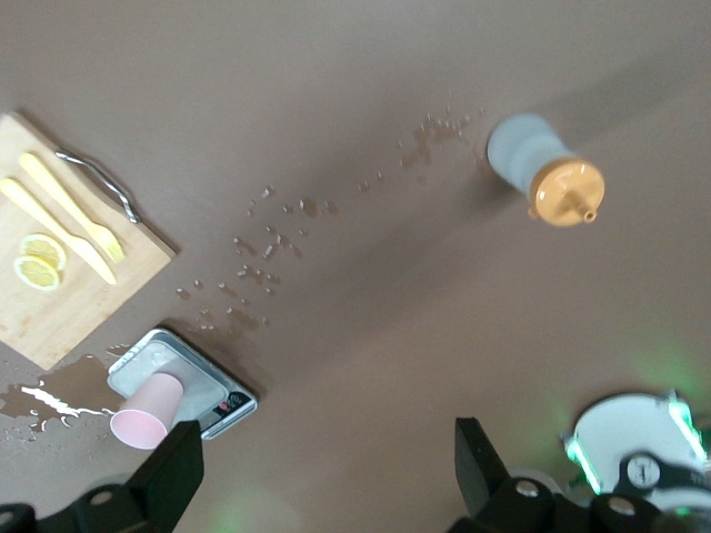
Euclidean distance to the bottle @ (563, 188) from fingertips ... 0.274 metres
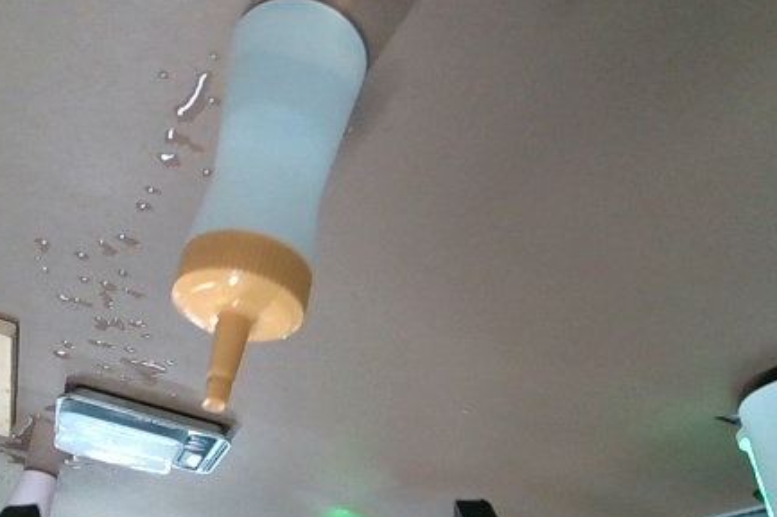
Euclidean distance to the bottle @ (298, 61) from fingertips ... 0.213 metres
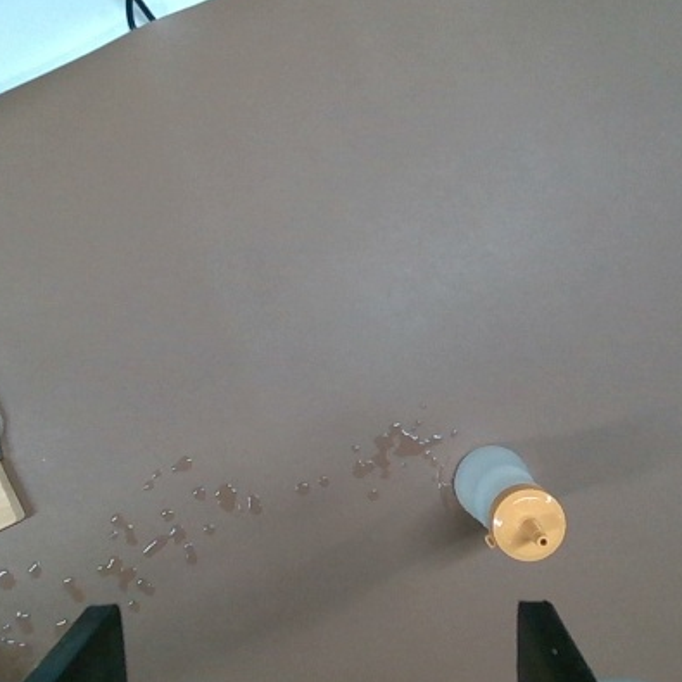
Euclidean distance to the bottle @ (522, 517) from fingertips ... 0.340 metres
